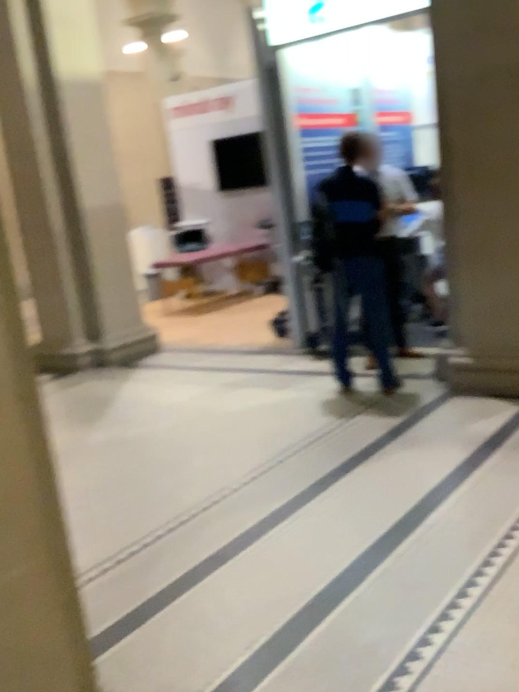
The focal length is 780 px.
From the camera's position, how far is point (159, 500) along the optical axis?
12.9 feet

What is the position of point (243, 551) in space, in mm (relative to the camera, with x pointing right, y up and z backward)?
(-67, -855, -3266)

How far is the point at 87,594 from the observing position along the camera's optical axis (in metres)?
3.07

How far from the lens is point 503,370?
4.73 metres

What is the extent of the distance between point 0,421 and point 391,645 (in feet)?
5.03

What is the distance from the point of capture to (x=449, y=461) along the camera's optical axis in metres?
3.97

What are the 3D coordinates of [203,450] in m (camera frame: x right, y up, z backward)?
(-0.33, -0.62, -4.65)

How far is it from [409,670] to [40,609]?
48.0 inches

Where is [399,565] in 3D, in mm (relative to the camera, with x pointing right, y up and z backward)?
(532, -840, -2970)

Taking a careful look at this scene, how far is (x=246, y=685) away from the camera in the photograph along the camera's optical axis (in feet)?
7.82

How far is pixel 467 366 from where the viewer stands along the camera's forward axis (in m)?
4.90

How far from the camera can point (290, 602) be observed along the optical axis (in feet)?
9.27

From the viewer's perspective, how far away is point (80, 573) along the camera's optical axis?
3.25 metres

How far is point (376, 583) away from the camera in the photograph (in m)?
2.86
